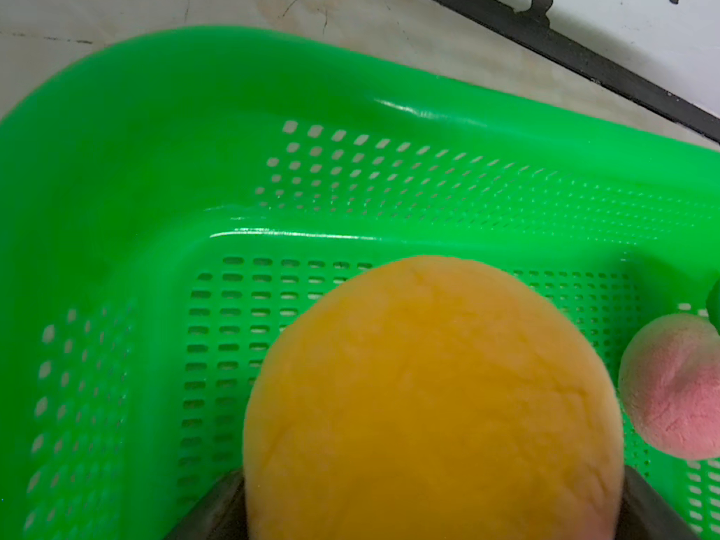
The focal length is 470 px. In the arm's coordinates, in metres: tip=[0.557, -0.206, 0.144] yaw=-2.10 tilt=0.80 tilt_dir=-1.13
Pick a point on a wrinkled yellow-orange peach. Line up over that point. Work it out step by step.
Wrinkled yellow-orange peach: at (433, 417)
Going straight down, the gripper lands at: (422, 497)
Error right in the picture: about -0.011 m (as if seen from straight overhead; perspective puts the point's pixel right of the landing spot)
Error up in the picture: about 0.019 m
Picture right, in the arm's axes = (cos(yaw), sin(yaw)) = (cos(-2.10), sin(-2.10)) = (-0.505, -0.863)
Picture up, in the arm's axes = (-sin(yaw), cos(yaw)) = (0.863, -0.505)
Move = error right * picture right + error up * picture up = -0.011 * (-0.505, -0.863) + 0.019 * (0.863, -0.505) = (0.022, 0.000) m
Goal = tip + move = (0.557, -0.206) + (0.022, 0.000) = (0.579, -0.206) m
Length of the move = sqrt(0.022^2 + 0.000^2) = 0.022 m
Lined up before moving (within 0.02 m)? 0.022 >= 0.02, so no
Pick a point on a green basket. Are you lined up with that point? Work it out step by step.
Green basket: at (214, 169)
Going straight down, the gripper lands at: (422, 497)
Error right in the picture: about -0.037 m
Error up in the picture: about 0.077 m
Picture right, in the arm's axes = (cos(yaw), sin(yaw)) = (cos(-2.10), sin(-2.10)) = (-0.505, -0.863)
Picture up, in the arm's axes = (-sin(yaw), cos(yaw)) = (0.863, -0.505)
Move = error right * picture right + error up * picture up = -0.037 * (-0.505, -0.863) + 0.077 * (0.863, -0.505) = (0.085, -0.007) m
Goal = tip + move = (0.557, -0.206) + (0.085, -0.007) = (0.642, -0.213) m
Length of the move = sqrt(0.085^2 + (-0.007)^2) = 0.085 m
Lined up (within 0.02 m)? 0.085 >= 0.02, so no
